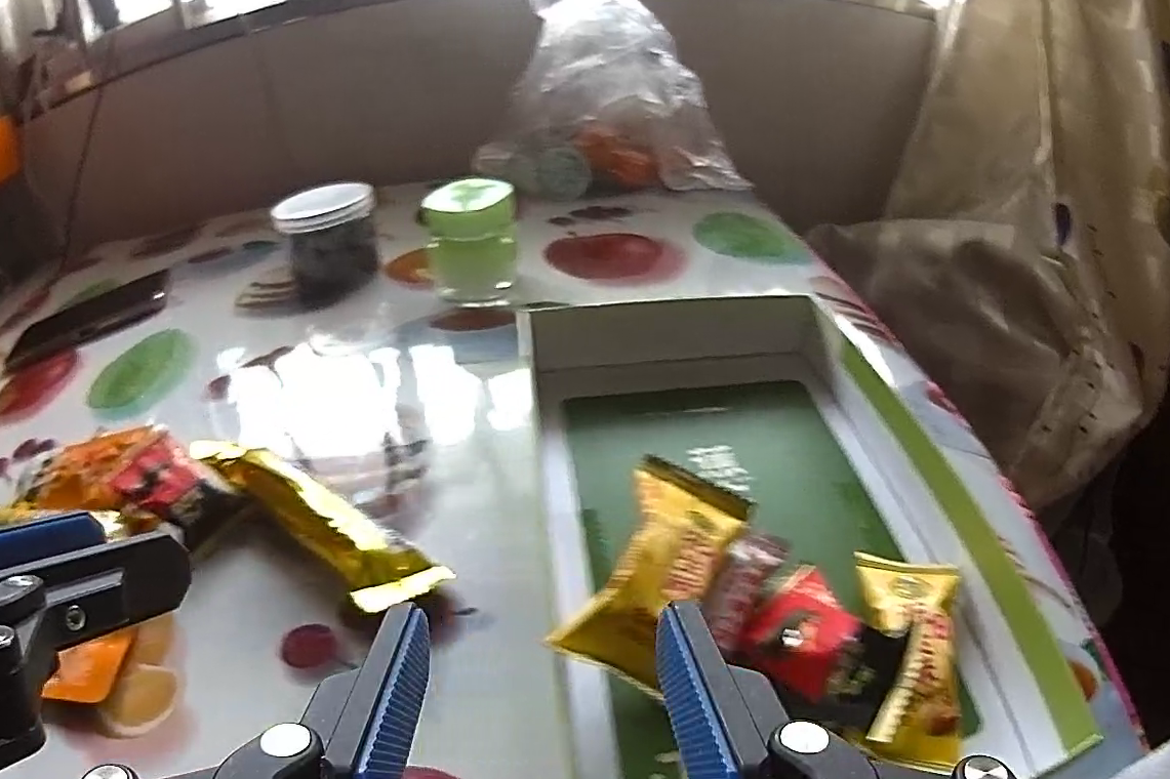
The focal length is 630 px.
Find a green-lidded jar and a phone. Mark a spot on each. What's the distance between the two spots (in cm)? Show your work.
Green-lidded jar: at (468, 216), depth: about 34.3 cm
Phone: at (137, 299), depth: about 42.3 cm
Difference across the image: about 28.0 cm
Depth difference = 42.3 - 34.3 = 8.0 cm
Total distance = sqrt(difference across the image^2 + depth difference^2) = sqrt(28.0^2 + 8.0^2) = 29.1 cm
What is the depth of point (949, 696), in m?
0.147
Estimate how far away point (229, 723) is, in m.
0.178
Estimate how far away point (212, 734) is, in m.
0.175
